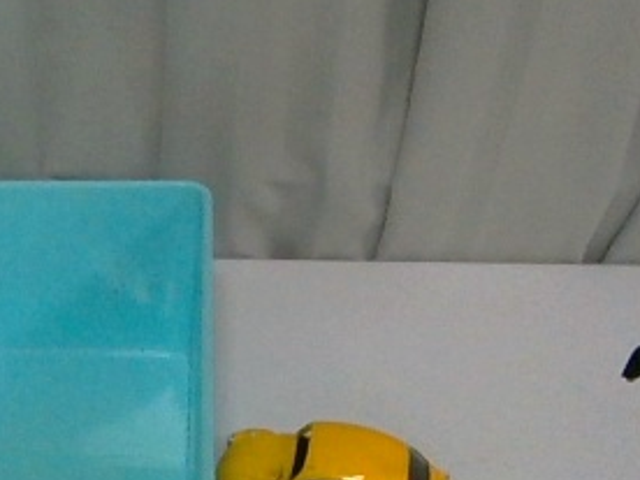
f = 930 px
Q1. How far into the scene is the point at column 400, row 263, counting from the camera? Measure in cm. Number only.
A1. 59.5

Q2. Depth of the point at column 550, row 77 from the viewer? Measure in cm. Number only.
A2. 50.9

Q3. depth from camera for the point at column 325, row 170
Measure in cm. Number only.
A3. 53.9

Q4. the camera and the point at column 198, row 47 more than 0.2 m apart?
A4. Yep

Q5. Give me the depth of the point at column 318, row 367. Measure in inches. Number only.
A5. 19.8

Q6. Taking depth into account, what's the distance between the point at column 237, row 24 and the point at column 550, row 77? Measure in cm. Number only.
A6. 17.0

